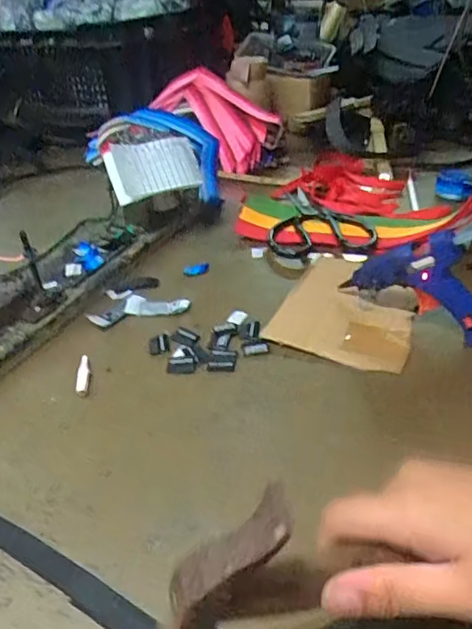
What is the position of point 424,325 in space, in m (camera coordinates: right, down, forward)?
(0.180, 0.010, 0.515)

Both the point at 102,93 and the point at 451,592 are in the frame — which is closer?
the point at 451,592

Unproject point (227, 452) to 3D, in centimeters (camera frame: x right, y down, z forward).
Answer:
(-0.6, 10.3, 40.6)

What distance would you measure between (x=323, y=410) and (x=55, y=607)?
0.762 feet

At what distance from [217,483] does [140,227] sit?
0.378 metres

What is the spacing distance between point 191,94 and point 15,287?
1.819 ft

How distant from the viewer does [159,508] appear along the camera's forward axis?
0.363 metres

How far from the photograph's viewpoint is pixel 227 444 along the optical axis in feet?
1.350

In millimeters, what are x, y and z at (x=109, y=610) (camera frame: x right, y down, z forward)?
(-72, 169, 309)

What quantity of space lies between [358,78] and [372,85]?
31 millimetres

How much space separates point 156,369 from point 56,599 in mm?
204

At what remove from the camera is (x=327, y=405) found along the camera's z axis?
44.1 cm

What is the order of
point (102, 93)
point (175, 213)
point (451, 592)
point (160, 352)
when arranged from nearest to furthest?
point (451, 592)
point (160, 352)
point (175, 213)
point (102, 93)

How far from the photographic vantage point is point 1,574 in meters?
0.328

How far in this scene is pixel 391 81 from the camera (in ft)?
3.237

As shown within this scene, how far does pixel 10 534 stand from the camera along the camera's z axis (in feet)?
1.143

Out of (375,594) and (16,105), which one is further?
(16,105)

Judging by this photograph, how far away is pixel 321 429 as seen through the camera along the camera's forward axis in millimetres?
422

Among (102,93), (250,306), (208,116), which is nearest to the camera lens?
(250,306)

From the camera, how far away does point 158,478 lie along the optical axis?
38.2 cm

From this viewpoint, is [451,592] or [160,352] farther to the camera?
[160,352]

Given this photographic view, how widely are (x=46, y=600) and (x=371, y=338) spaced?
0.331m

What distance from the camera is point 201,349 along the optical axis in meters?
0.497
